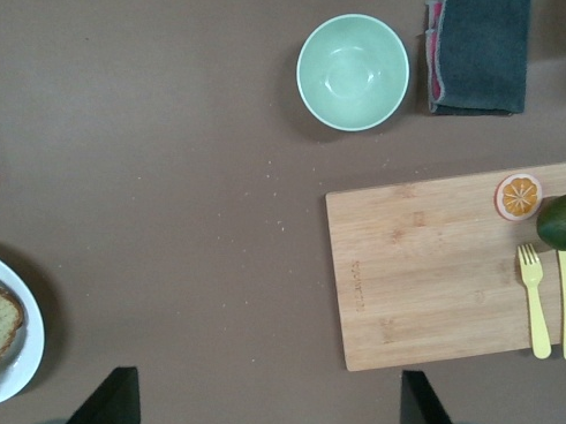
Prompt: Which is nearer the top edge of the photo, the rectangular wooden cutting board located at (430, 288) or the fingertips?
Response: The rectangular wooden cutting board located at (430, 288).

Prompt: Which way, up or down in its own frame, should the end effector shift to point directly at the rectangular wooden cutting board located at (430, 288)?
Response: Down.

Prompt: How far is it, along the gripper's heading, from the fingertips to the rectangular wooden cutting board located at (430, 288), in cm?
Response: 39.5 centimeters.

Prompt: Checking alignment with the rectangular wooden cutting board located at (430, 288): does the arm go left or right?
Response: Right.

